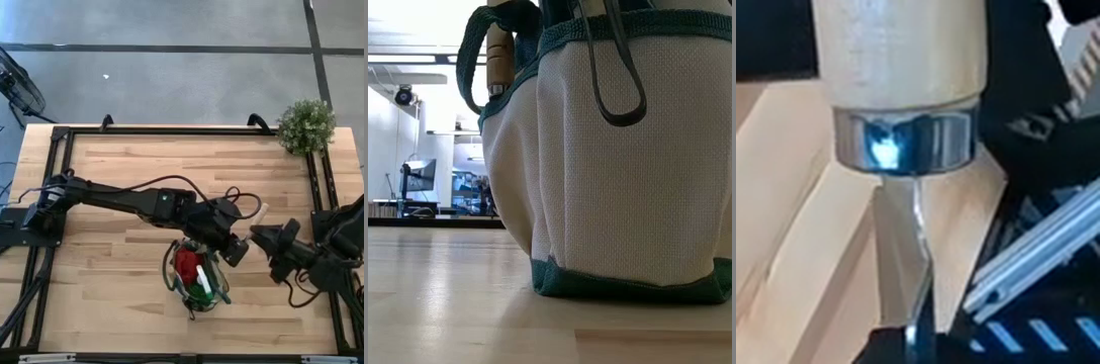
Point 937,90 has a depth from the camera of 80 mm.
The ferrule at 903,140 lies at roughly 81 mm from the camera.
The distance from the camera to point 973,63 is 82 mm.
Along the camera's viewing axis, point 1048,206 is 535 mm out.
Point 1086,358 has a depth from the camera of 664 mm.
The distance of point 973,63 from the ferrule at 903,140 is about 11 mm.
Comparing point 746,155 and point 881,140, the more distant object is point 746,155.
